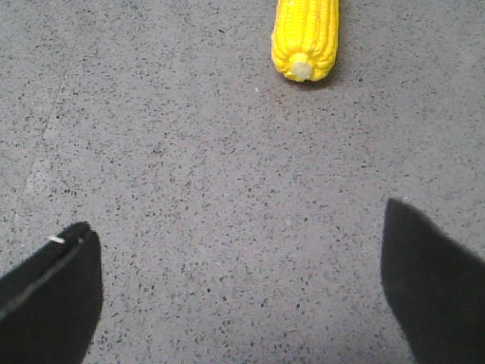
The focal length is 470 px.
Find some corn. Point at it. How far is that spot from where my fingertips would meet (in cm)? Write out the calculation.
Where the fingertips would meet: at (247, 253), depth ≈ 11.7 cm
Corn: at (307, 27), depth ≈ 34.4 cm
Ahead = object depth − fingertip depth = 34.4 − 11.7 = 22.7 cm
Right of the fingertips ≈ 5.0 cm
Down from the fingertips ≈ -10.4 cm
Straight-line distance = √(ahead² + right² + down²) = √(22.7² + 5.0² + (-10.4)²) = 25.5 cm
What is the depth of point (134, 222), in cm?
29.7
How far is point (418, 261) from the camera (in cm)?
9.7
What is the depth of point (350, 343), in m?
0.254
